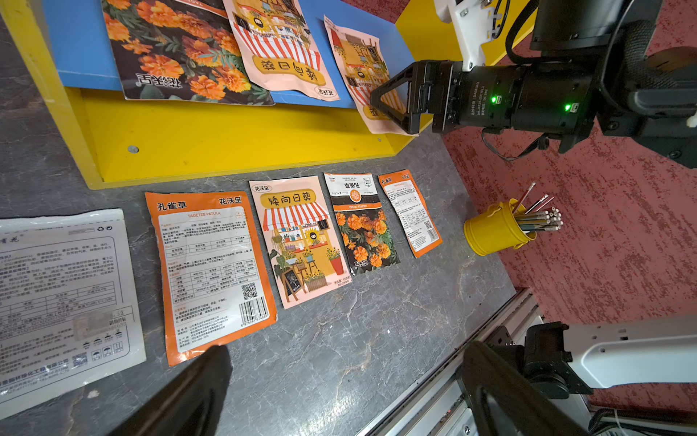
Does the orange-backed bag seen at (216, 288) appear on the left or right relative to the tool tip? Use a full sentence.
Relative to my fingers, the orange-backed bag seen at (216, 288) is on my left.
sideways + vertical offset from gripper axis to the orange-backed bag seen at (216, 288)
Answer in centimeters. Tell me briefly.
Move 14.6 centimeters left and 10.4 centimeters down.
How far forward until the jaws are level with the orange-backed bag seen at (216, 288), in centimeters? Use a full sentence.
The fingertips would draw even with the orange-backed bag seen at (216, 288) after a forward move of 15.0 centimeters.
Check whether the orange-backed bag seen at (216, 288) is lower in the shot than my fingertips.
No.
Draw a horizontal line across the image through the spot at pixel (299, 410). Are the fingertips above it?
Yes.
